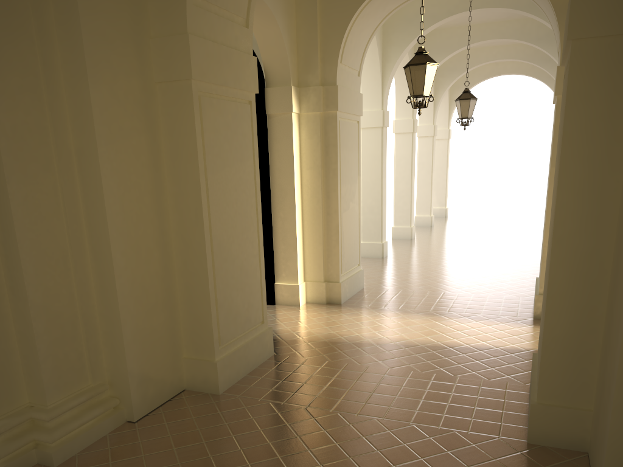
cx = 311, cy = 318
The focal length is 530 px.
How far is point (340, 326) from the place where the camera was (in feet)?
29.7

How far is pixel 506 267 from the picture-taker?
44.2ft

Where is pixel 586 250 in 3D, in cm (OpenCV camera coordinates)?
(237, -58, 460)

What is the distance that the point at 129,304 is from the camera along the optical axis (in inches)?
222

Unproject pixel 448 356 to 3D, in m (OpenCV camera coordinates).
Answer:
(1.95, 0.53, 7.57)

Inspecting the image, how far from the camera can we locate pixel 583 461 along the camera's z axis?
16.0 ft

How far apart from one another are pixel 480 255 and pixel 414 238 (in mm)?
4040

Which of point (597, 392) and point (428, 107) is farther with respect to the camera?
point (428, 107)

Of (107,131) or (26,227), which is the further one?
(107,131)

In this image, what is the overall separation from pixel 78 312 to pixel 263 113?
569 cm

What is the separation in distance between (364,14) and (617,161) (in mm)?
6562

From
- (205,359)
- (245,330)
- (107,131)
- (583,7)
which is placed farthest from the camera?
(245,330)

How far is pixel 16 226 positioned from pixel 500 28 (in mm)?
16119

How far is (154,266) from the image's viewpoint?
19.6 feet

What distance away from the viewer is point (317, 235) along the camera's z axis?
10.2 m

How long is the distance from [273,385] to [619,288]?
4.06 metres

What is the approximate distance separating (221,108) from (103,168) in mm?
1683

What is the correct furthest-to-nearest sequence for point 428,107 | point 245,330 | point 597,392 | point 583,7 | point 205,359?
point 428,107, point 245,330, point 205,359, point 597,392, point 583,7

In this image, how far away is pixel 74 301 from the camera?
17.7ft

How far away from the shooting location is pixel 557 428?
5.06 metres

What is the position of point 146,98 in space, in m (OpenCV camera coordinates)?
(-1.74, -2.33, 5.63)

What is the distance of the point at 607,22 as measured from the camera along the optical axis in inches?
161

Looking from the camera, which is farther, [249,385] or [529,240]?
[529,240]
